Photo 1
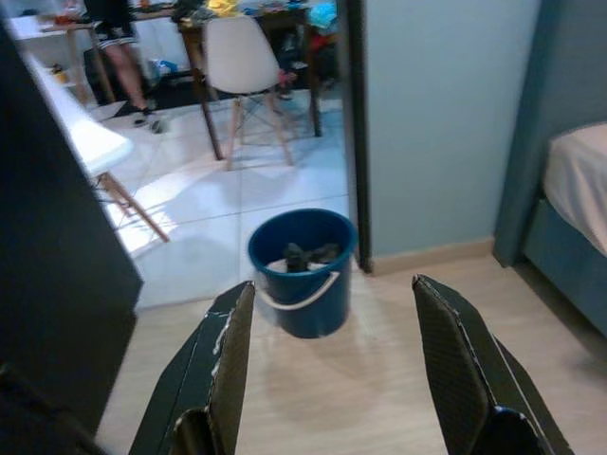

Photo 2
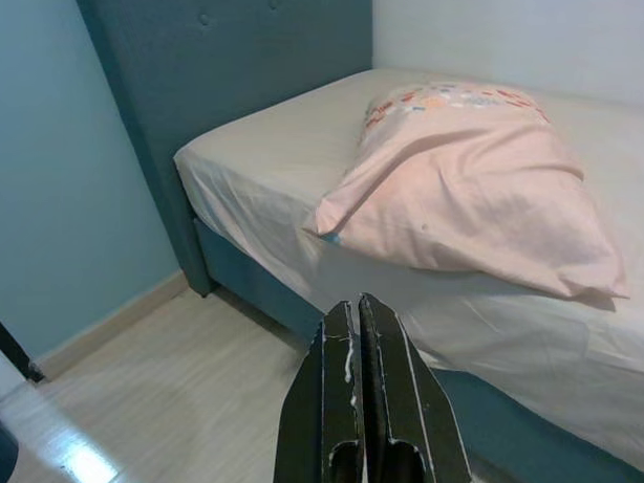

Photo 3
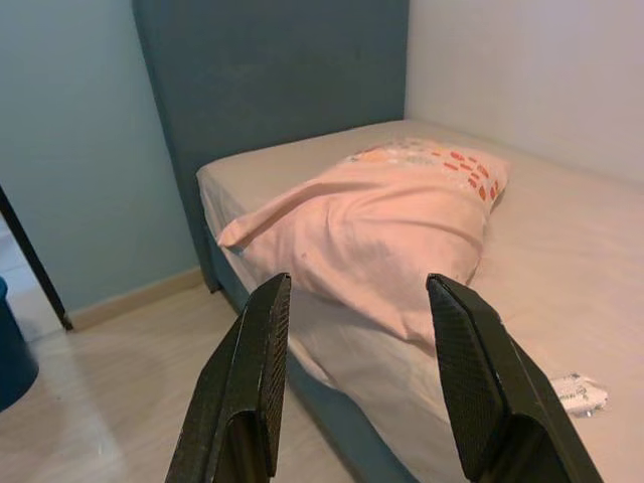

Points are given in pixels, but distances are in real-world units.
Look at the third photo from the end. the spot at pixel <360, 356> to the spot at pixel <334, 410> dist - 15.1 centimeters
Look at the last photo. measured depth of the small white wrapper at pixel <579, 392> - 45.8 centimeters
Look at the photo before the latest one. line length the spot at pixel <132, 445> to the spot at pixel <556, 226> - 87.2 centimeters
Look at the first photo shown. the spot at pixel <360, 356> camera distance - 95.7 centimeters
